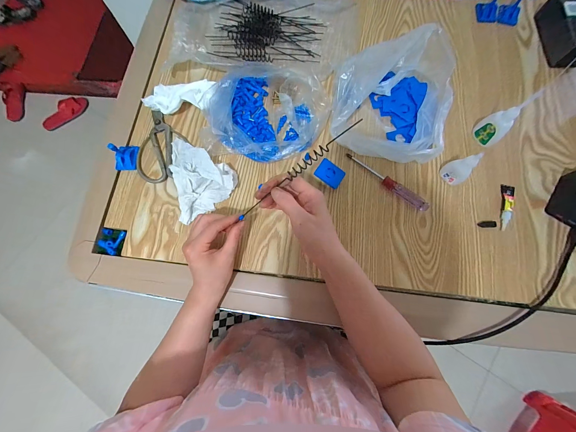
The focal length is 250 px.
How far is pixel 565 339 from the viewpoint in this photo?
0.439 meters

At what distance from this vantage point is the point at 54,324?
4.107ft

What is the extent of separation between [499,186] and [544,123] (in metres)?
0.162

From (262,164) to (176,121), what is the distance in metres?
0.183

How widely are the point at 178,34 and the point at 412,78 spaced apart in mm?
452

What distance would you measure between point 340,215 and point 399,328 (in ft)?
0.577

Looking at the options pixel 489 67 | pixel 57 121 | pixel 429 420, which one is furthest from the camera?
pixel 57 121

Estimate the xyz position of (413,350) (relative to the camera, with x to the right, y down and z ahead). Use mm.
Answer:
(158, 171, 314)

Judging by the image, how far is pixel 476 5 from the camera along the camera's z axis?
1.656ft

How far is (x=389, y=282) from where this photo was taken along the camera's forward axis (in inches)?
14.59

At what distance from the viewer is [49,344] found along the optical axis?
1206 mm

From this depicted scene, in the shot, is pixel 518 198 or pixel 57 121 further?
pixel 57 121

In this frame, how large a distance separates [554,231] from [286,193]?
422 mm

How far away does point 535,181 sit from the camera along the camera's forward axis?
403mm

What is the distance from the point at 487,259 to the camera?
374 millimetres

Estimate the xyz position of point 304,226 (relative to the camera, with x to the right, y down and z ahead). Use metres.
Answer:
(0.020, 0.012, 0.287)

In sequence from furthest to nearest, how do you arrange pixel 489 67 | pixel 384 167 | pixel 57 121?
pixel 57 121 → pixel 489 67 → pixel 384 167

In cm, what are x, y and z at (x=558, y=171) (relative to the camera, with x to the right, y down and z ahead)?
(44.4, -7.4, 40.9)

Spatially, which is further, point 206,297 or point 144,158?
point 144,158

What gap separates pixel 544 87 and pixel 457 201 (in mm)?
279

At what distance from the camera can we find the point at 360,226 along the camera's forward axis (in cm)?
39.4

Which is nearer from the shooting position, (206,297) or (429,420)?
(429,420)

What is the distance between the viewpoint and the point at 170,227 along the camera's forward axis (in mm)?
402
